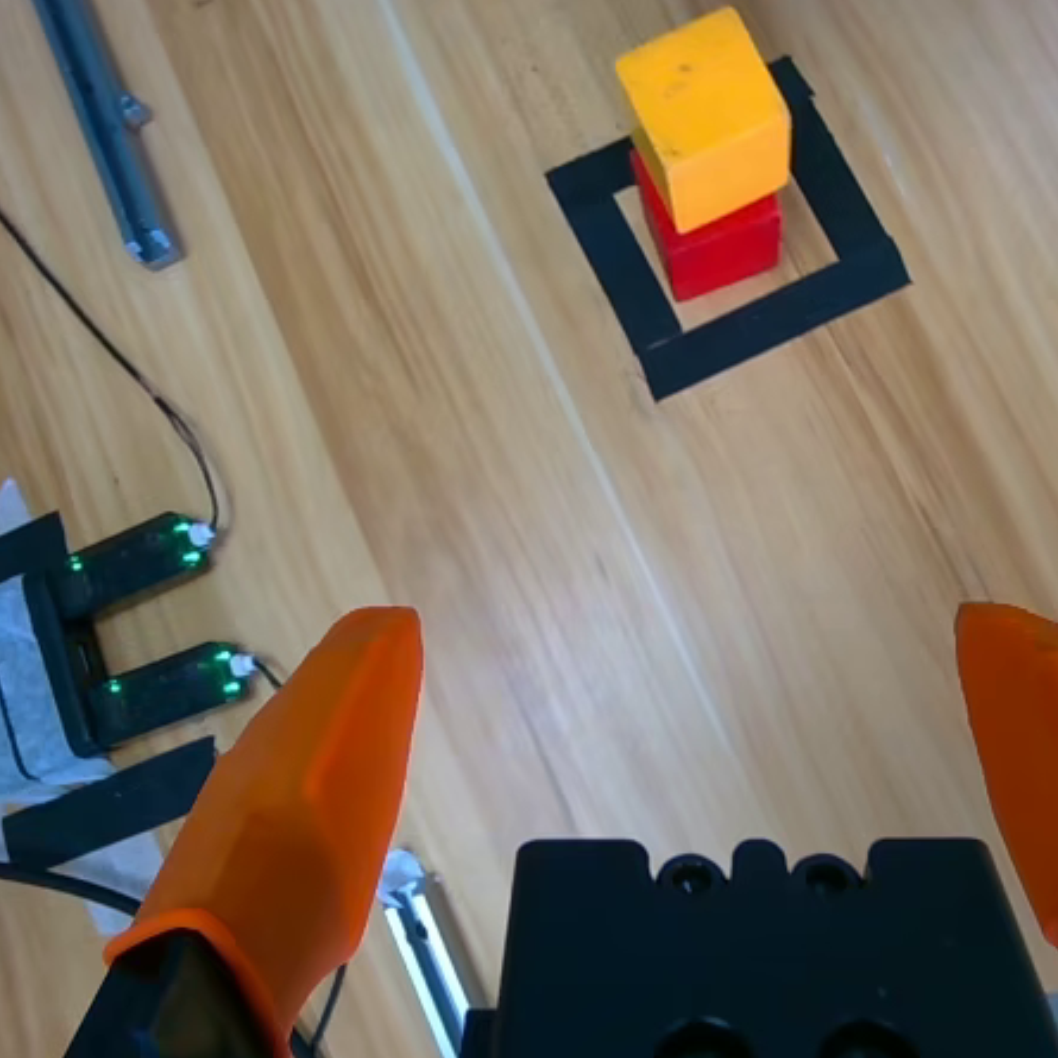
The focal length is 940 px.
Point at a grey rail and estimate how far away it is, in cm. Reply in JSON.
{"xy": [103, 103], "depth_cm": 36.3}
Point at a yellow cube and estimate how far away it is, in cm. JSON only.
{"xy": [707, 115], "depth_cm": 26.7}
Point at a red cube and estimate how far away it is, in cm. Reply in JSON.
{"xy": [716, 241], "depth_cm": 30.9}
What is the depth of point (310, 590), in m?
0.347
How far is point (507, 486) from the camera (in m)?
0.343
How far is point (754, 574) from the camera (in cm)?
33.1
